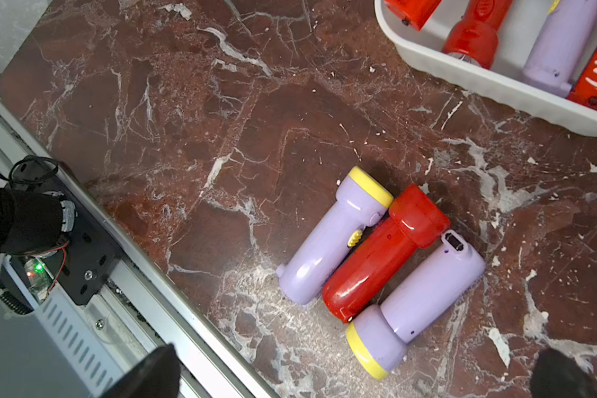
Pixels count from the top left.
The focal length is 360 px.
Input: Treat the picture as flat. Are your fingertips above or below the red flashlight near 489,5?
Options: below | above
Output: below
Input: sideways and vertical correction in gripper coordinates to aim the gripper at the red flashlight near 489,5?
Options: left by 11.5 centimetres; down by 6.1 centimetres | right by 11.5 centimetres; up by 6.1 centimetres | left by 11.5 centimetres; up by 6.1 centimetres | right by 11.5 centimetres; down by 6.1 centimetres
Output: right by 11.5 centimetres; up by 6.1 centimetres
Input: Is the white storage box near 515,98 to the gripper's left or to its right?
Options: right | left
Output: right
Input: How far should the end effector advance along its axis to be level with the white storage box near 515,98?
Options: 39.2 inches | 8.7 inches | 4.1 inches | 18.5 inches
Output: 8.7 inches
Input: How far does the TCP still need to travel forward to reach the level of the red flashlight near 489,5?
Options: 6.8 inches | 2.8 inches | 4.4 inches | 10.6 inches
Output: 10.6 inches
